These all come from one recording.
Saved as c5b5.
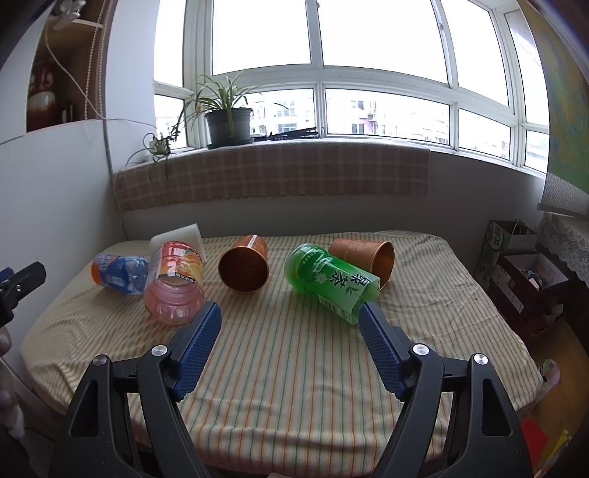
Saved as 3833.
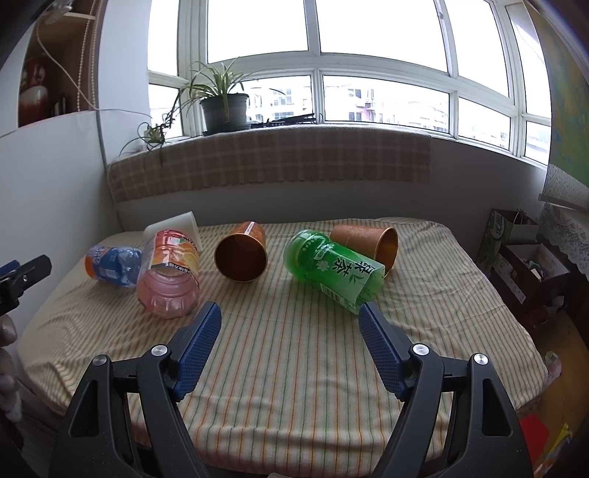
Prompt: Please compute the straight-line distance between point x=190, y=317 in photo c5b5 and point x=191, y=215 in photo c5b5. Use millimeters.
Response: Straight line: 403 millimetres.

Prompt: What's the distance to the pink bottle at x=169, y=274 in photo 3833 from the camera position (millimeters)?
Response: 220 millimetres or so.

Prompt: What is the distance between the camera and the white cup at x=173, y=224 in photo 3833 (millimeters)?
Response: Its depth is about 341 millimetres.

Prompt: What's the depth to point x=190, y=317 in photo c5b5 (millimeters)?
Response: 259 millimetres from the camera.

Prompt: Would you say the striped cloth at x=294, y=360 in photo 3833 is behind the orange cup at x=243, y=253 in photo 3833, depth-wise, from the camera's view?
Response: nope

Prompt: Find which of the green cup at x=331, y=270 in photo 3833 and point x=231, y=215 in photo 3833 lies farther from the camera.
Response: Point x=231, y=215 in photo 3833, it's more distant.

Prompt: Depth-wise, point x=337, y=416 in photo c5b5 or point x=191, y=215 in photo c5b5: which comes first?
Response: Going with point x=337, y=416 in photo c5b5.

